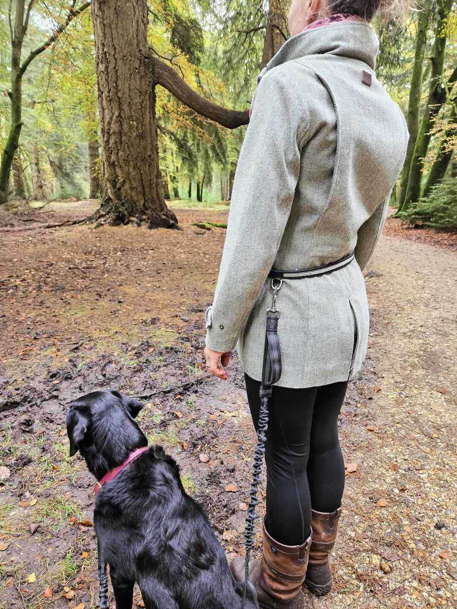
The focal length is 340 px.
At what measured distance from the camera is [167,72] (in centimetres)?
750

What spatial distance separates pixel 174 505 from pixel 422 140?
16683 millimetres

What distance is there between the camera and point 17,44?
1055cm

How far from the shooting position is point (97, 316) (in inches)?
168

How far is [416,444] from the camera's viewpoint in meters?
2.62

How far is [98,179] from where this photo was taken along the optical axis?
53.8ft

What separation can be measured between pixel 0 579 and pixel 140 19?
9.25 metres

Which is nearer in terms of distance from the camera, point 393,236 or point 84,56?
point 84,56

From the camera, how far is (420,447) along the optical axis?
2.59m

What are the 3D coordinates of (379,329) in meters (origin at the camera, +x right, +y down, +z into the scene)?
(2.10, 0.35, 4.70)

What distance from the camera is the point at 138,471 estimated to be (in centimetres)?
156

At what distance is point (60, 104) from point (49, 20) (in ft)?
8.61

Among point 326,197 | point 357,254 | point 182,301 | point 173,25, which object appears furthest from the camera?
point 173,25

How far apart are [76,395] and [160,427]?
0.84 m

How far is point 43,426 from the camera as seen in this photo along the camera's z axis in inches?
102

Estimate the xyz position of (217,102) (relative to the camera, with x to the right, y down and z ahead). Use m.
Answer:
(-0.37, -6.91, 11.55)

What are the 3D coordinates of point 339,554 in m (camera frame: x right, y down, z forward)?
(0.61, 1.38, 1.86)

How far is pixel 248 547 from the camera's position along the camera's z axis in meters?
1.23

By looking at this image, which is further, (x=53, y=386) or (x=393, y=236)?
(x=393, y=236)

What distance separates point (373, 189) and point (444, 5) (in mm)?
14089

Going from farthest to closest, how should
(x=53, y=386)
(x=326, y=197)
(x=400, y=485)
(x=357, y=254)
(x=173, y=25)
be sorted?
(x=173, y=25) > (x=53, y=386) > (x=400, y=485) > (x=357, y=254) > (x=326, y=197)

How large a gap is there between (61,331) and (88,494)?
2.20 meters
